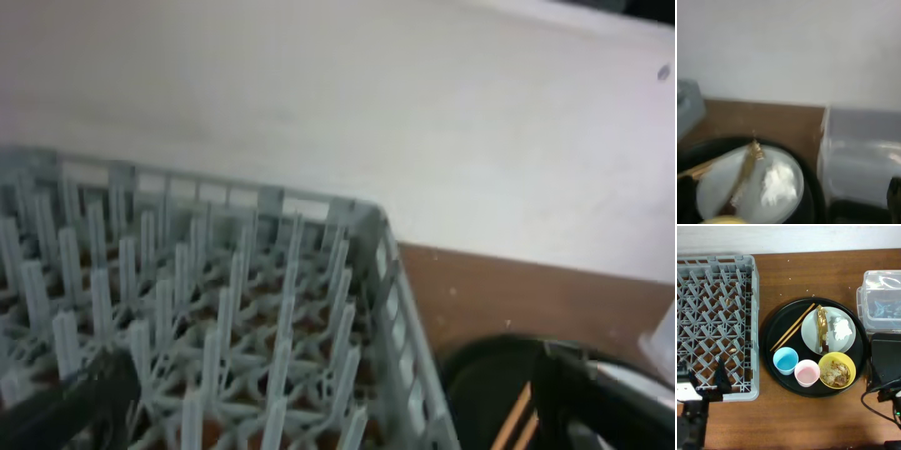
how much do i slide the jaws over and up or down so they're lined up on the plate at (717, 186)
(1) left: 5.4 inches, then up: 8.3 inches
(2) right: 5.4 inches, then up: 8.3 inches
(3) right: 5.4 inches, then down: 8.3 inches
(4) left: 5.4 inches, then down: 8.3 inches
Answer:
4
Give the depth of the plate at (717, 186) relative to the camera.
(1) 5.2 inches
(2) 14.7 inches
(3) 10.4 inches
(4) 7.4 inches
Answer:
2
